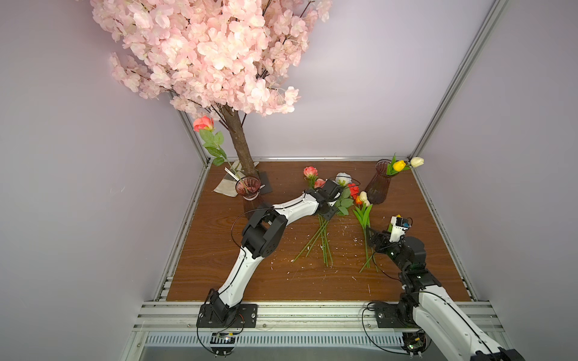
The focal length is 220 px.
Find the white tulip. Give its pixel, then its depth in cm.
(416, 161), 82.2 cm
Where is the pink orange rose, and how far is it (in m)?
(212, 140), 0.787 m
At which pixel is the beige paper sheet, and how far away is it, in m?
(225, 186), 1.128 m
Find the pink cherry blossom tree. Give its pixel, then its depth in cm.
(229, 75), 52.5 cm
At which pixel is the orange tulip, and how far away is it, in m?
(358, 199), 1.017 m
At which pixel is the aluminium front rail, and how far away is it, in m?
(343, 316), 0.760 m
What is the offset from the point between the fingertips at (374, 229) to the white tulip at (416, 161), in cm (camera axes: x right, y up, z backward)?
14.5, 26.2, 3.6
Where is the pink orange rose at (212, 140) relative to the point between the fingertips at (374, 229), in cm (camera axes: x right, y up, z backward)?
-60.9, 33.6, 7.1
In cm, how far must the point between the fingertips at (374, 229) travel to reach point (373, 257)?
11.8
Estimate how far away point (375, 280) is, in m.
0.830
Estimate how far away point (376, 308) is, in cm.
76.3
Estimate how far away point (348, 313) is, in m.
0.767
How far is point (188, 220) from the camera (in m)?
1.031
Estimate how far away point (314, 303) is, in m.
0.779
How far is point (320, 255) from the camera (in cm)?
88.5
